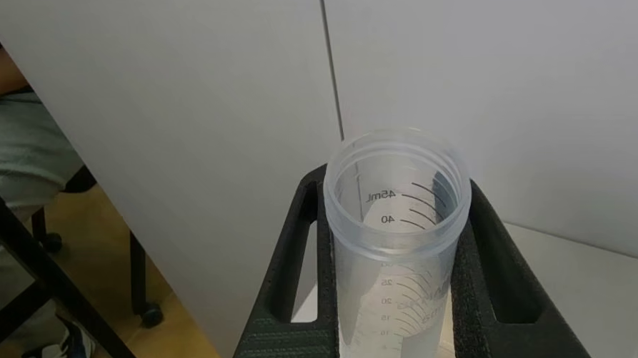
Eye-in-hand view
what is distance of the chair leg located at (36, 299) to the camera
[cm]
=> 72.9 centimetres
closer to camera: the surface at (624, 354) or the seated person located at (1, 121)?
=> the surface at (624, 354)
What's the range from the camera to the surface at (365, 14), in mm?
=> 297 millimetres
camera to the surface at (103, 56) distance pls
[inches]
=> 18.8 inches
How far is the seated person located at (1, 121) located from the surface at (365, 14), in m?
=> 0.887 metres
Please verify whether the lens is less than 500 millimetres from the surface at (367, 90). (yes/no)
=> yes
